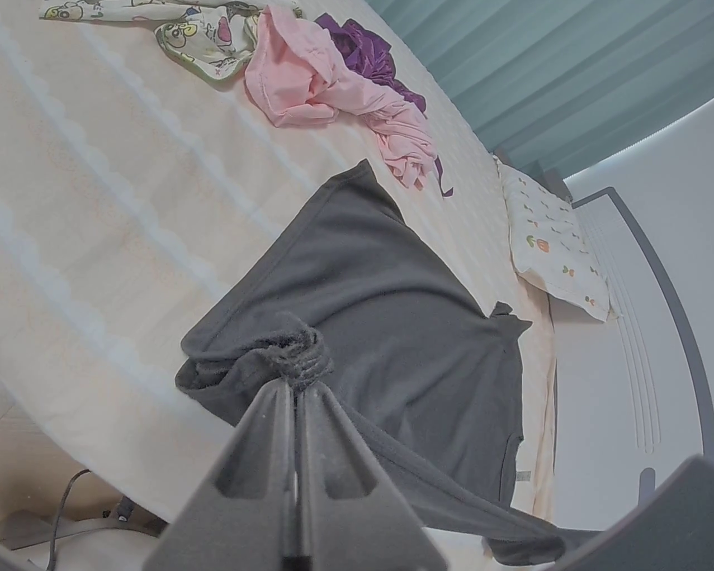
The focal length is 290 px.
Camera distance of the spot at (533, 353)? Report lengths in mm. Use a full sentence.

The camera sees the spot at (533, 353) at a depth of 762 mm.

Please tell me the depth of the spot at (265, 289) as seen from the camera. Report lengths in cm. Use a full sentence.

The spot at (265, 289) lies at roughly 21.4 cm from the camera.

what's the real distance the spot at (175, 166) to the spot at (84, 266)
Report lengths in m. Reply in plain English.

Straight-line distance, the spot at (175, 166) to the spot at (84, 266): 0.105 m.

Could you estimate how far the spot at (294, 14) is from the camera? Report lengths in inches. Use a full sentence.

The z-distance from the camera to the spot at (294, 14) is 9.8 in.

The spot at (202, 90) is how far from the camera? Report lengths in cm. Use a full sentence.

From the viewpoint of this photo, the spot at (202, 90) is 21.1 cm away.

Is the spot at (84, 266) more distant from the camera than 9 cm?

Yes.

